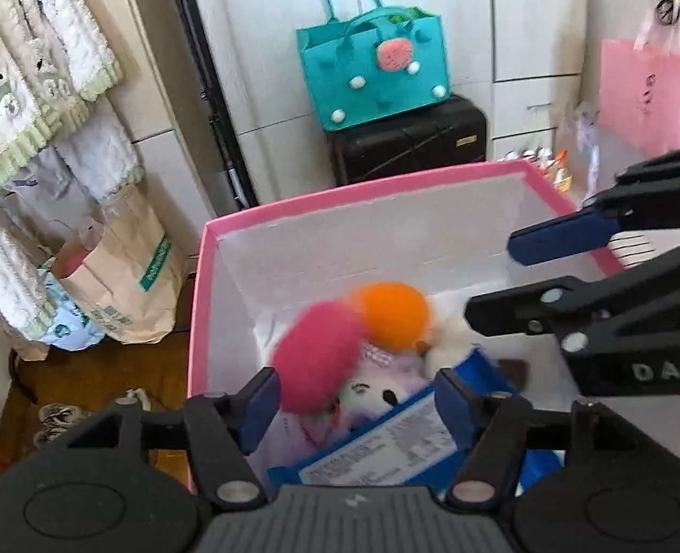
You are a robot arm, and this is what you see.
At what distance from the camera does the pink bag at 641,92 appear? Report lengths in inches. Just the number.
27.3
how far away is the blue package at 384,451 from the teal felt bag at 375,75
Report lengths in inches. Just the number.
29.0
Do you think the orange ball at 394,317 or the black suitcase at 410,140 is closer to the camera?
orange ball
